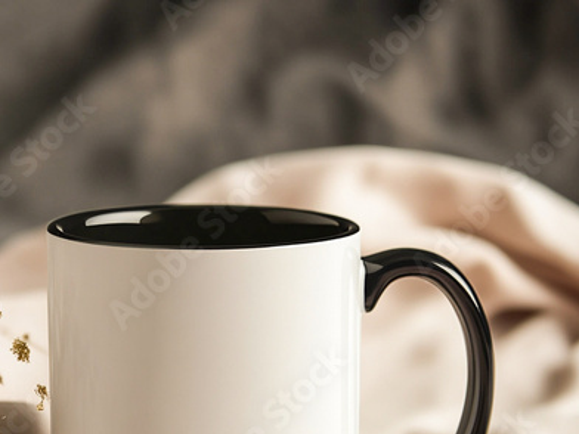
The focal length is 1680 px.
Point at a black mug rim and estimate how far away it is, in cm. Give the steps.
Pixel: (195, 228)
Edge pixels: (48, 228), (358, 228)
Apparent size = 358 - 48 = 310 px
Physical size ≈ 8.5 cm
Depth = focal length · physical size / apparent size = 1680 · 8.5 / 310 = 46.1 cm
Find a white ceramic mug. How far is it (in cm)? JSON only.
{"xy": [226, 396], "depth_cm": 41.3}
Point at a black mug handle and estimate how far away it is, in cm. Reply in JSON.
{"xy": [474, 396], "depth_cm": 45.0}
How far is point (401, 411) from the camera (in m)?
0.552
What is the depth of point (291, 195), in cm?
61.1
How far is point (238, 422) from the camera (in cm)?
41.4
